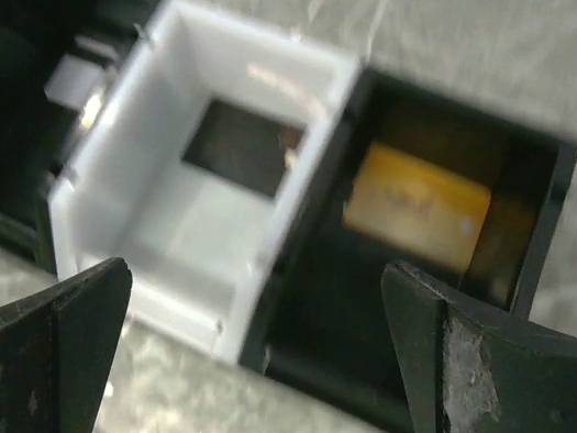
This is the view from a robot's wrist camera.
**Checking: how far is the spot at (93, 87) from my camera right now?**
0.321 m

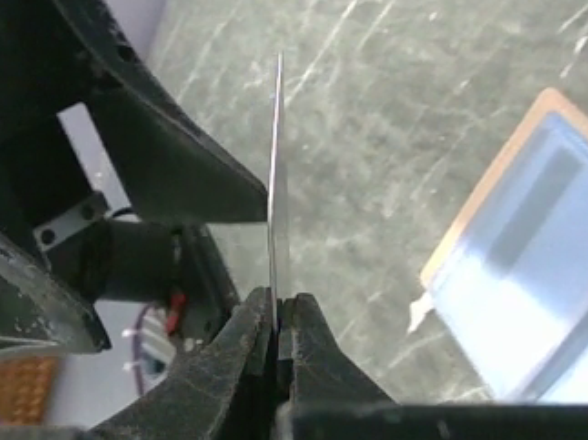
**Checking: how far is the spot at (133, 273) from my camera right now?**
0.530 m

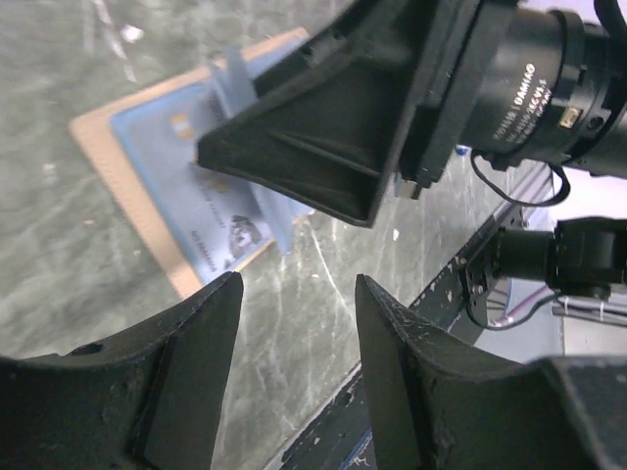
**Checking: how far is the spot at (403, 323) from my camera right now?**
0.099 m

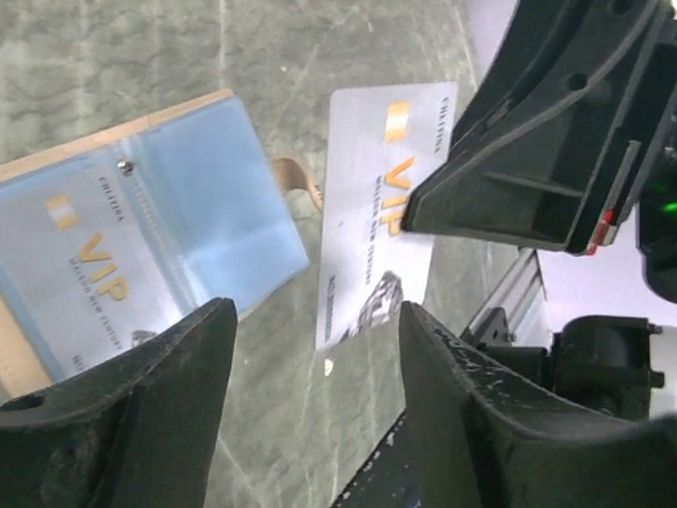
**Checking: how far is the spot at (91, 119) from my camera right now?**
0.207 m

